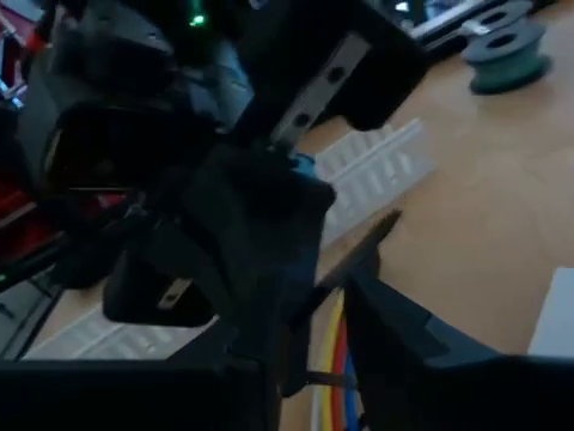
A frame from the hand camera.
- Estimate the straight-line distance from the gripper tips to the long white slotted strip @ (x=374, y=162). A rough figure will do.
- 20 centimeters
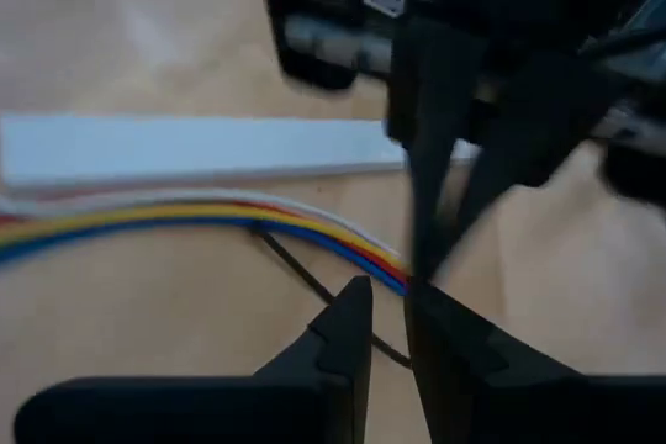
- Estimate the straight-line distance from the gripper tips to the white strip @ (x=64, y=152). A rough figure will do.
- 20 centimeters
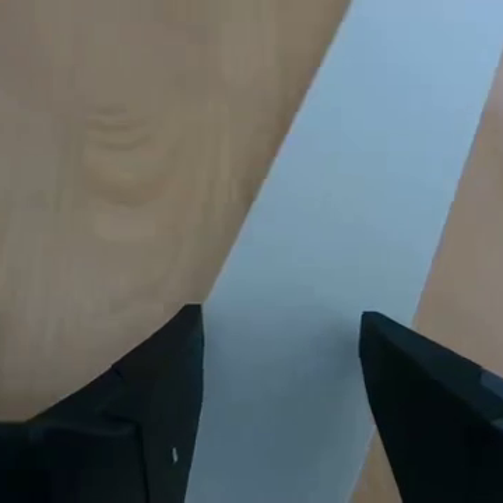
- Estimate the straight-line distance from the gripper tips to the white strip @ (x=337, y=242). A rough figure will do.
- 3 centimeters
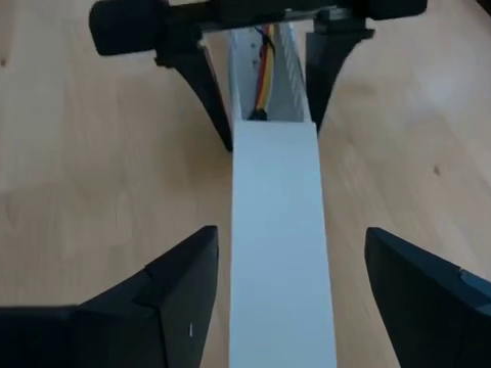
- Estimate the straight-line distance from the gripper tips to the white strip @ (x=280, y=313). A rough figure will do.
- 7 centimeters
